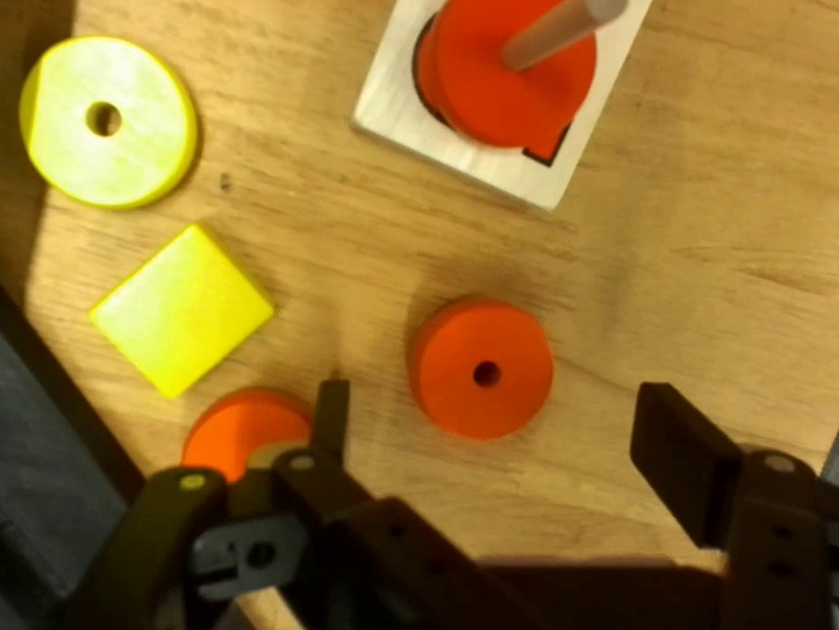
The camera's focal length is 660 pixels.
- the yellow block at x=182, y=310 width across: 3.4 cm
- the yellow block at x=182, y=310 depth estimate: 15.2 cm
